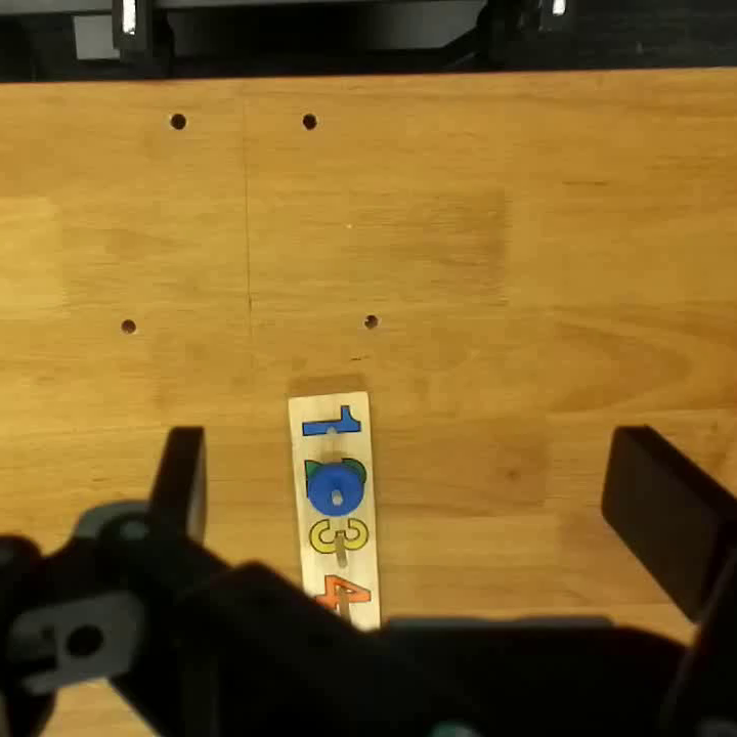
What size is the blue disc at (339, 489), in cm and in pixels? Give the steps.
True span ≈ 3.9 cm
Edge pixels: (307, 489), (363, 489)
Apparent span = 363 - 307 = 56 px
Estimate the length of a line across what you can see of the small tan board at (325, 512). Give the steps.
True span ≈ 5.5 cm
Edge pixels: (297, 514), (375, 509)
Apparent span = √((375 - 297)² + (514 - 509)²) = 78 px
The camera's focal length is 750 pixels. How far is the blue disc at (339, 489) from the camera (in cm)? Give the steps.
Distance = focal length · true span / apparent span = 750 · 3.9 / 56 = 52.2 cm
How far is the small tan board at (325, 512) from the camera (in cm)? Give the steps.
Distance = focal length · true span / apparent span = 750 · 5.5 / 78 = 52.9 cm
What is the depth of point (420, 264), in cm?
48.6
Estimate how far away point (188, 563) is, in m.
0.105
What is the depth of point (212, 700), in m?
0.097
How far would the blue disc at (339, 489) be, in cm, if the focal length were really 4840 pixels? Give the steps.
Distance = focal length · true span / apparent span = 4840 · 3.9 / 56 = 337.1 cm
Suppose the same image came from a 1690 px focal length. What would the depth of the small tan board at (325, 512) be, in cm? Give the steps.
Distance = focal length · true span / apparent span = 1690 · 5.5 / 78 = 119.2 cm
